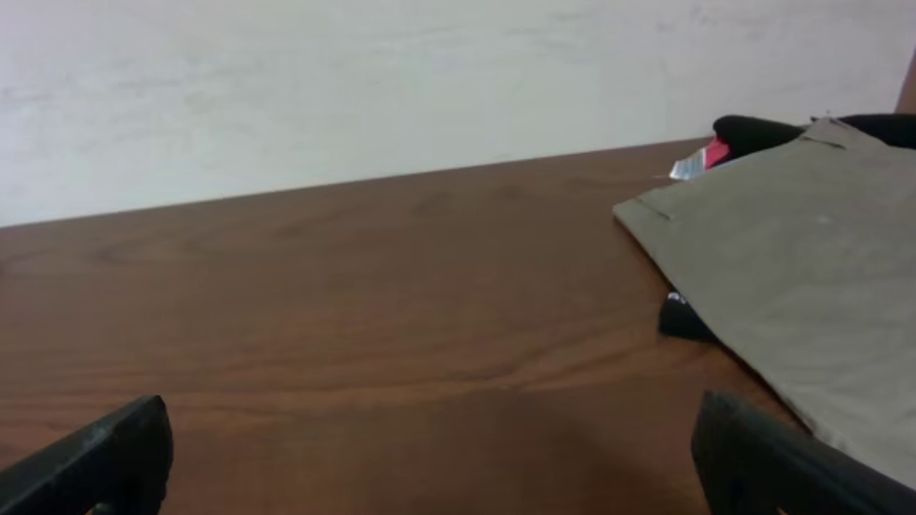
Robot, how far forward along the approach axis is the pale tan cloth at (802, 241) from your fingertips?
About 0.269m.
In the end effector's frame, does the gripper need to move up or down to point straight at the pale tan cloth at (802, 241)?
Down.
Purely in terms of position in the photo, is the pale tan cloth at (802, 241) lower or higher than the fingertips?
Higher.
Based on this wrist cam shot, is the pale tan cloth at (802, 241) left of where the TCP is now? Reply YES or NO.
NO.
